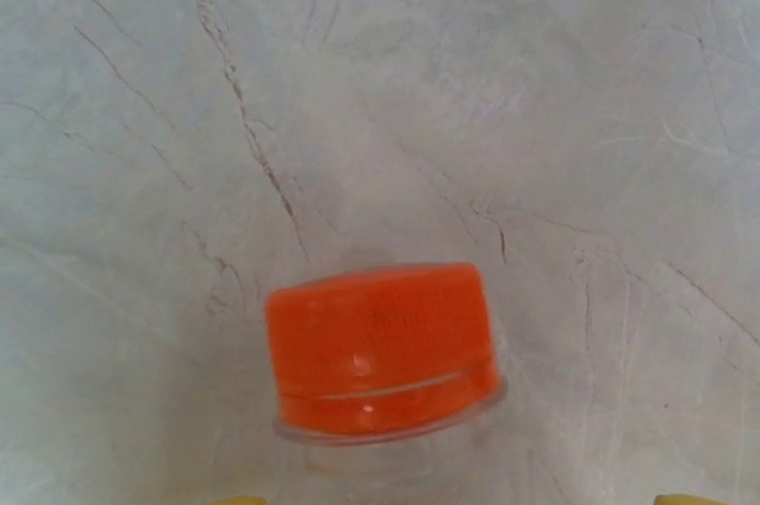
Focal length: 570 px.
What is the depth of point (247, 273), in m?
0.098
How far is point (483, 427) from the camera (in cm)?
11.3
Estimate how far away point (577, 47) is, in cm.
11.2
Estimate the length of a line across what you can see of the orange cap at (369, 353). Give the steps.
True size ≈ 3.7 cm
Edge pixels: (274, 370), (490, 333)
Apparent size = √((490 − 274)² + (370 − 333)²) = 219 px
